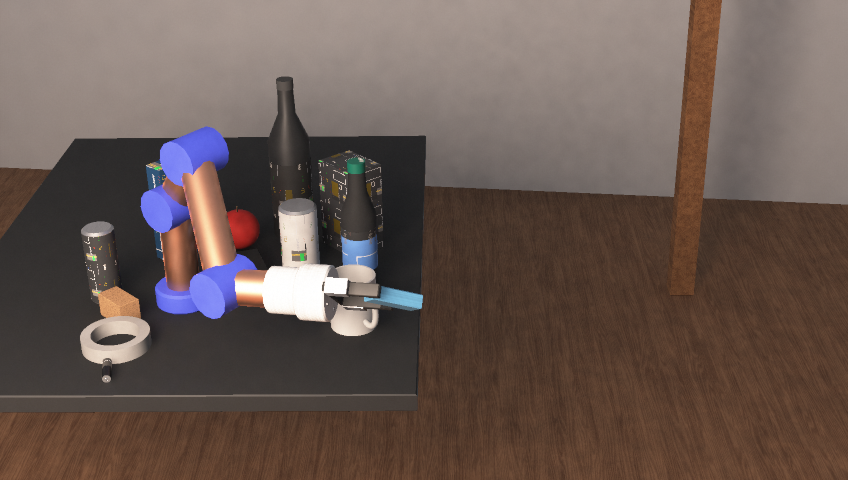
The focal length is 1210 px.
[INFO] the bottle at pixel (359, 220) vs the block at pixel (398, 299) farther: The bottle
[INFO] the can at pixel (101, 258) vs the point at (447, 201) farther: The point at (447, 201)
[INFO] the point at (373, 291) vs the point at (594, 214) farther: The point at (594, 214)
